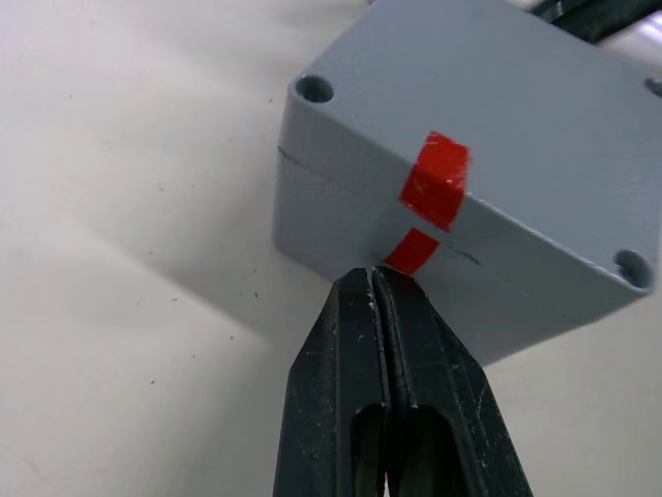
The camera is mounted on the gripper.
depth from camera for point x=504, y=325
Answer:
8.7 centimeters
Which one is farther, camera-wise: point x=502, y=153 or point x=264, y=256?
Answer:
point x=264, y=256
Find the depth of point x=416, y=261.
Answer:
8.5 centimeters
